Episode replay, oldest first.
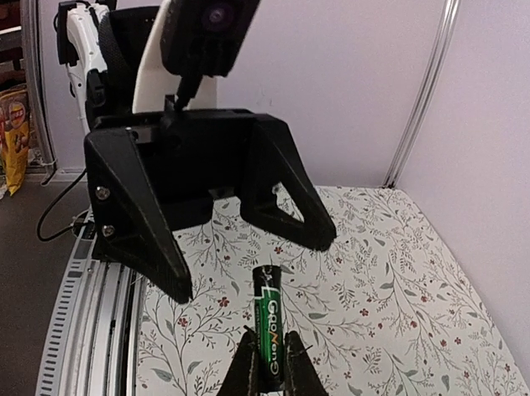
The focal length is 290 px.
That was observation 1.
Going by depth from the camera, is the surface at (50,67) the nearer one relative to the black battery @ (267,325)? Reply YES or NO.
NO.
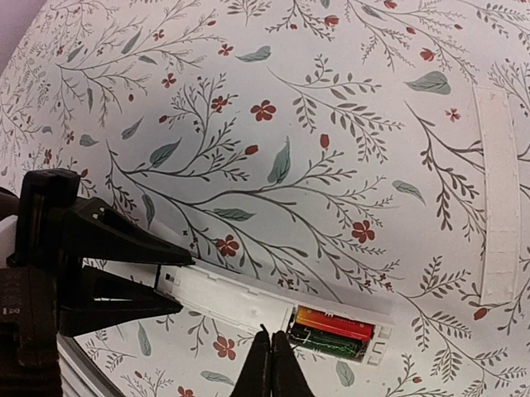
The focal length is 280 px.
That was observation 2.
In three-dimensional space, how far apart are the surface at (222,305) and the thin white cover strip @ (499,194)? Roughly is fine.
192mm
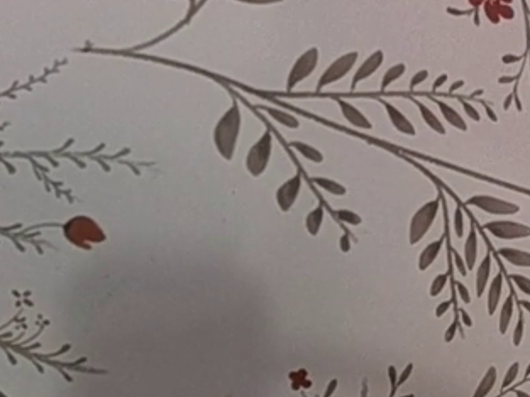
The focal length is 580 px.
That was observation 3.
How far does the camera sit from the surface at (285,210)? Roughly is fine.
About 107mm.
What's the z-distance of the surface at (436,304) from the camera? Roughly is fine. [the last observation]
Around 112mm.
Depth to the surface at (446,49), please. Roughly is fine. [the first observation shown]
Around 603mm.
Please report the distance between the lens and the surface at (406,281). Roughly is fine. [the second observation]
About 154mm from the camera.
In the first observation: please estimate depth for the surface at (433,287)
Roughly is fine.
525mm or so.
